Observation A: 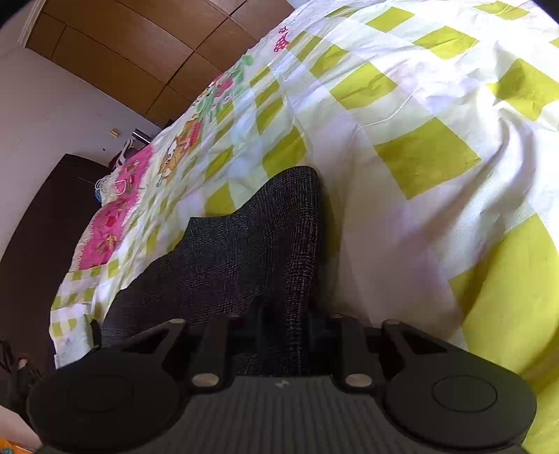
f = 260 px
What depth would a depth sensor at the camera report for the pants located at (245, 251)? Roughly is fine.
18 cm

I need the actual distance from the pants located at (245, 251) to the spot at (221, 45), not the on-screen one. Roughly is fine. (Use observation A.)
230 cm

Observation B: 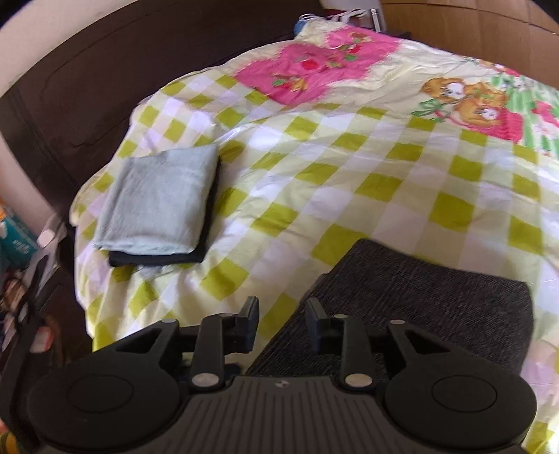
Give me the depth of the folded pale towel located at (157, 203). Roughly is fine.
40 cm

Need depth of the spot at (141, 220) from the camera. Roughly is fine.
39 cm

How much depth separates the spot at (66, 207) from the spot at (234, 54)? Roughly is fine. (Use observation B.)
18 cm

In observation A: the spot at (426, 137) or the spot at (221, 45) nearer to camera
The spot at (426, 137)

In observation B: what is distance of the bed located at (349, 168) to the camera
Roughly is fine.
40 cm

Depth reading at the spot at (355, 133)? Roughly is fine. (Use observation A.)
18 cm

